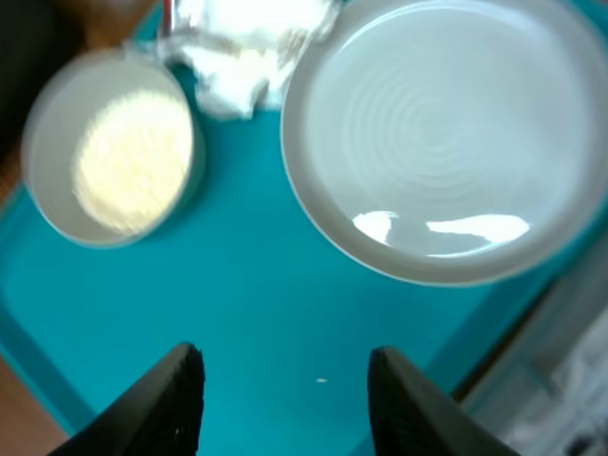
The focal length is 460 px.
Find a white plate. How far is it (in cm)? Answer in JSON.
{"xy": [452, 125], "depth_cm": 27.7}
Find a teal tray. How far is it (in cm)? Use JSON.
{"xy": [235, 282], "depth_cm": 30.2}
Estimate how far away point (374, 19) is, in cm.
28.6
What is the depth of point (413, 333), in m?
0.272
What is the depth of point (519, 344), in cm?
22.7
